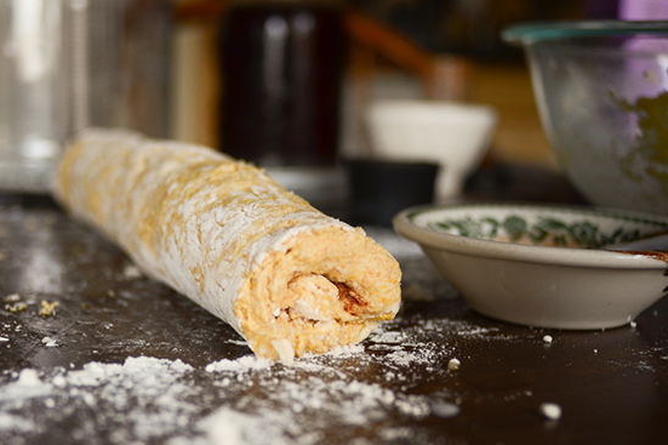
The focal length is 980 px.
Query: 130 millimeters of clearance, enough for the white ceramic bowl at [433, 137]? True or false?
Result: True
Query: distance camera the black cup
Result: 693 millimeters
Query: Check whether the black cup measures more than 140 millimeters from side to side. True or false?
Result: False
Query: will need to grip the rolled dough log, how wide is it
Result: 67 millimeters
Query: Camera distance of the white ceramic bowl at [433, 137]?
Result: 791 millimeters
